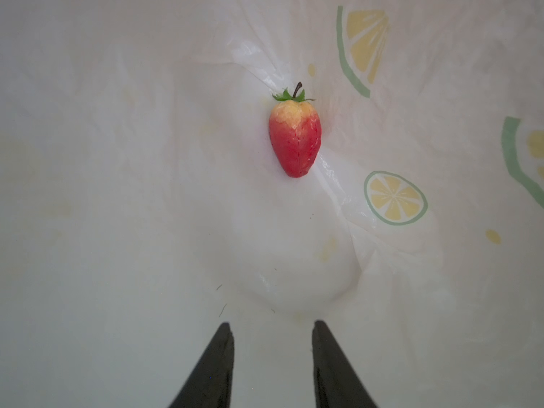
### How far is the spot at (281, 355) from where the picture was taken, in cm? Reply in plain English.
I'd say 22.8 cm.

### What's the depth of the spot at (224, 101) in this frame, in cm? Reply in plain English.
Its depth is about 24.2 cm.

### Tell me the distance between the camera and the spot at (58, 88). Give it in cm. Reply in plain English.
Close to 16.6 cm.

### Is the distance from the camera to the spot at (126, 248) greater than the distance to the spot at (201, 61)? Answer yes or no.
No

